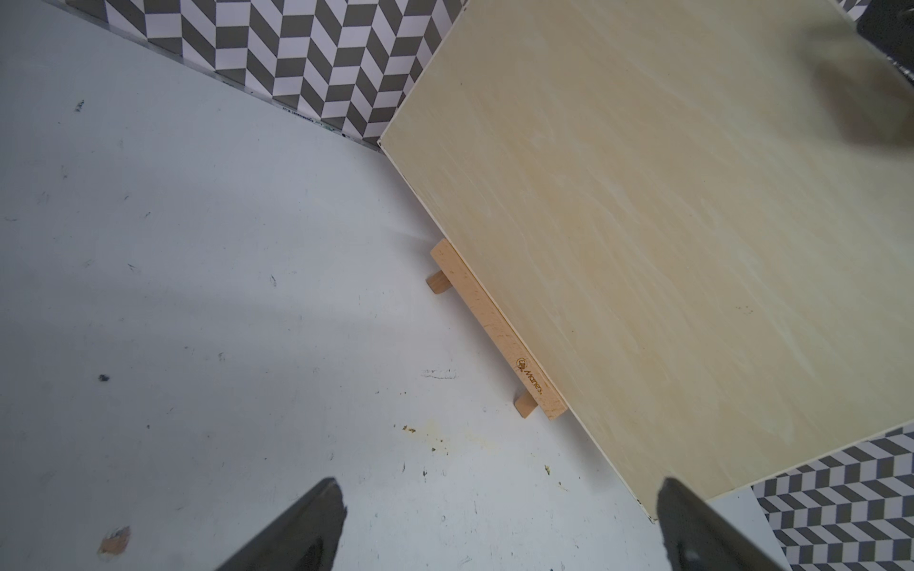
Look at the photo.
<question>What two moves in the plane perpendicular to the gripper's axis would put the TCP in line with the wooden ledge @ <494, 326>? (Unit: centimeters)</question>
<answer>You'd move 2.1 centimeters to the right and 8.4 centimeters down.</answer>
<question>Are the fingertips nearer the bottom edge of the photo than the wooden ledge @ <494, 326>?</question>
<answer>Yes.</answer>
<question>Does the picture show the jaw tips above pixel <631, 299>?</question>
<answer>No.</answer>
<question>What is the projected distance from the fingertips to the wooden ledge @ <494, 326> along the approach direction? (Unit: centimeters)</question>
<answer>Something like 21.8 centimeters.</answer>
